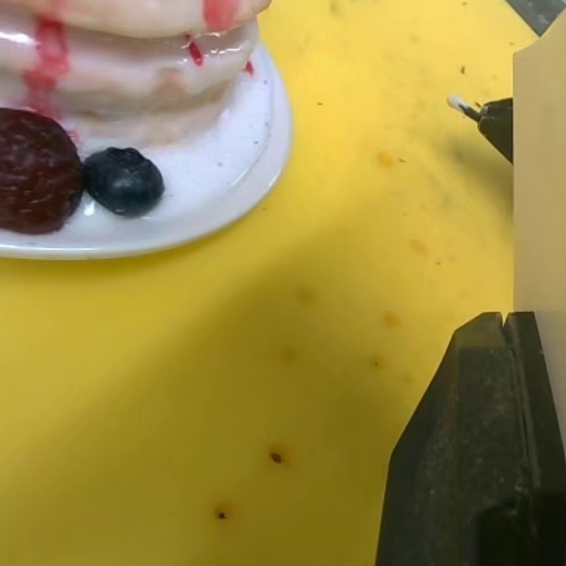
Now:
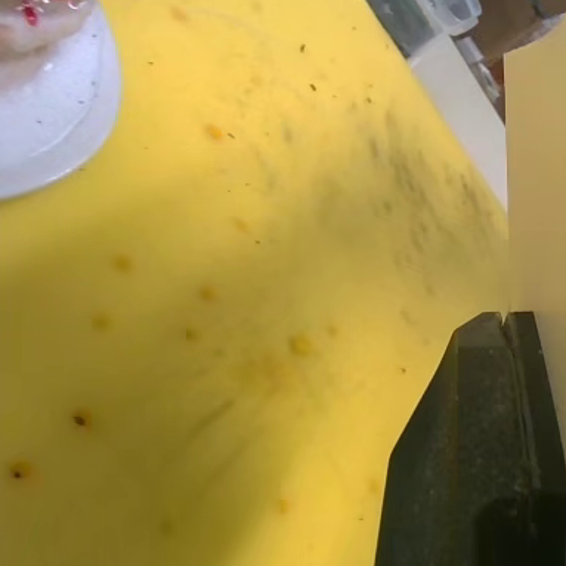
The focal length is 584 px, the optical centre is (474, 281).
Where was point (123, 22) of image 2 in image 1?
[293, 71]
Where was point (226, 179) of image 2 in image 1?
[401, 203]
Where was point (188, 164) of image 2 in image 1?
[362, 193]
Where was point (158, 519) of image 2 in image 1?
[360, 564]
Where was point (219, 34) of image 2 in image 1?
[381, 69]
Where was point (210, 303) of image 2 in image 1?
[395, 328]
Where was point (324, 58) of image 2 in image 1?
[485, 76]
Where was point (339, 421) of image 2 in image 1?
hidden
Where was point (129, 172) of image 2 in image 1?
[307, 206]
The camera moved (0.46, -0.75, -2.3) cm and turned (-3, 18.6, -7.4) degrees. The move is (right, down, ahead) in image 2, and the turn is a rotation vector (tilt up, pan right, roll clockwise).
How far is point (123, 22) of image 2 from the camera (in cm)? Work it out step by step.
Same point in image 1: (293, 71)
Lens distortion: too large to triangulate
Estimated depth ≈ 18.5 cm
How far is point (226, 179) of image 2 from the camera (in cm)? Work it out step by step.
Same point in image 1: (401, 203)
Lens distortion: small
Without the rotation = (401, 203) rotated by (3, -18.6, 7.4) degrees = (206, 139)
Shift in y = 139 - 179 = -40 px
Pixels from centre = 139 - 281 = -142 px
Depth = (focal length * move down - pixels from centre * move ahead) / shift = (584 * (-0.75) - (-142) * (-2.3)) / (-40) = (-438 - 326.6) / (-40) = -764.6 / (-40) = 19.1 cm
